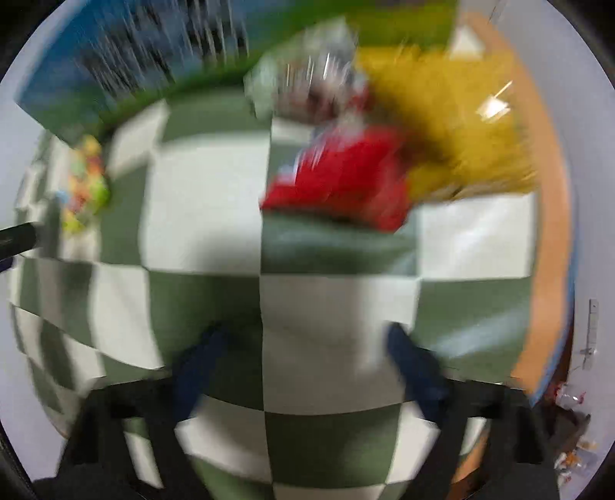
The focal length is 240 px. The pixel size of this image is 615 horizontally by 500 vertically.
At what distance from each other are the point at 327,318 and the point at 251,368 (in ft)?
0.17

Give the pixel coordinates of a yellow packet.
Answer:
(457, 127)

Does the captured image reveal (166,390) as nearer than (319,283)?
Yes

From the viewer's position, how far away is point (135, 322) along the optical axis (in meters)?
0.12

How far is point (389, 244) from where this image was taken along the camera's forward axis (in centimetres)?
11.1

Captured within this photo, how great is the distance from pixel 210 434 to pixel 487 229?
8.10 inches

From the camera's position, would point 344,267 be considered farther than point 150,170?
No

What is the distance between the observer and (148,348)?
12.1 centimetres

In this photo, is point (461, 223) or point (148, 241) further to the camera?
point (148, 241)

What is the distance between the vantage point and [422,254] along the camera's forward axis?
0.358 feet

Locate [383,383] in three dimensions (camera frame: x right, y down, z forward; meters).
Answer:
(0.043, 0.067, 0.112)

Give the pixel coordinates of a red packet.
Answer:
(341,177)

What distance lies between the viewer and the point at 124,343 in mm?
123

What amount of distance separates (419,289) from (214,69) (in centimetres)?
19.4

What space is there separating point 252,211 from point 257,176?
0.02m

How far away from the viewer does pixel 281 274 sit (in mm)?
116

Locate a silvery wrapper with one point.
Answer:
(307, 84)

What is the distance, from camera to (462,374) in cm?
10.7

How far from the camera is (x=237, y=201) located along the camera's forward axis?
12.2 centimetres

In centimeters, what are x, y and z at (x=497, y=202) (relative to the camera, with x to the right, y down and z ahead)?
(11.6, -3.5, 10.4)
